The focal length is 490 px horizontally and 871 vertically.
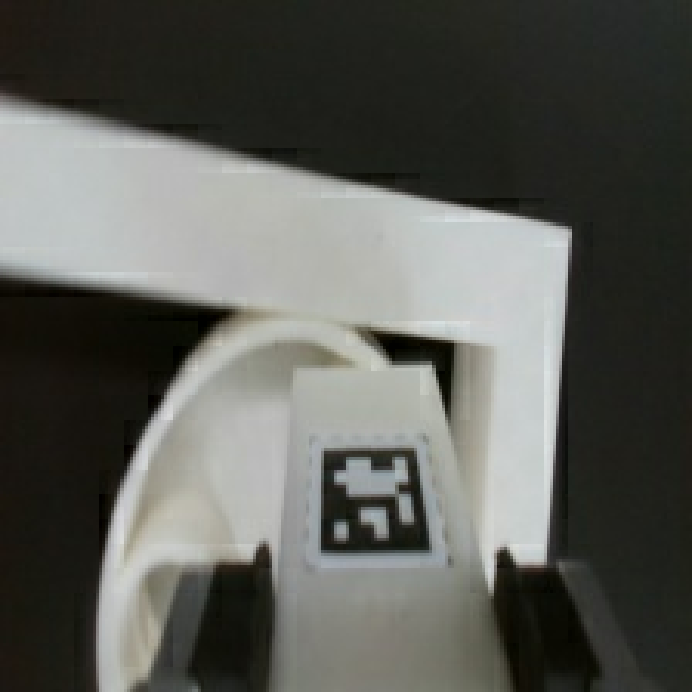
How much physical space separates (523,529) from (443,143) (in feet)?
0.235

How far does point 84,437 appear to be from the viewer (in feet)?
0.482

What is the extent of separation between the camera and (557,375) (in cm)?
14.0

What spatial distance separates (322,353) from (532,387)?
0.061 m

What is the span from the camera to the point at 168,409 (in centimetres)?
12.2

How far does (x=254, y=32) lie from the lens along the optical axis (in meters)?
0.145

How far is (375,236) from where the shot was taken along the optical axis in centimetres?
12.6

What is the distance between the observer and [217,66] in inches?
5.67

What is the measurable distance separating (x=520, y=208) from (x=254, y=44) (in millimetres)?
91

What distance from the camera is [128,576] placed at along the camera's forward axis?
0.124 metres

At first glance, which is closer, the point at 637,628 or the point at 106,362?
the point at 106,362

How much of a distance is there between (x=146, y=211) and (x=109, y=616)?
58mm

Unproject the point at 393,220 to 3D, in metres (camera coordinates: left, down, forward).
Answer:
(-0.011, -0.018, 0.127)

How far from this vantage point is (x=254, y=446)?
0.147 m

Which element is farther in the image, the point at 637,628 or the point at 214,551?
the point at 637,628

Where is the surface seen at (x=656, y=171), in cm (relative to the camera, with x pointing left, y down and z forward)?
(-10.7, -3.3, 17.2)

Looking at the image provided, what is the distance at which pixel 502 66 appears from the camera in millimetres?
159

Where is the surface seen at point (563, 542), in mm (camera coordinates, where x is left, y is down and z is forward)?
(-77, 41, 178)

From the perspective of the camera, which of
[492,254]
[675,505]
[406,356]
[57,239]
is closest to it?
[57,239]

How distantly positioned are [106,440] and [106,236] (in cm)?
4.8

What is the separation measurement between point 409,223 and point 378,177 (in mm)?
31

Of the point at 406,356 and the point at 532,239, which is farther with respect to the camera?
the point at 406,356

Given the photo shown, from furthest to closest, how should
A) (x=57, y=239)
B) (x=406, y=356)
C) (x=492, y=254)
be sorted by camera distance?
1. (x=406, y=356)
2. (x=492, y=254)
3. (x=57, y=239)
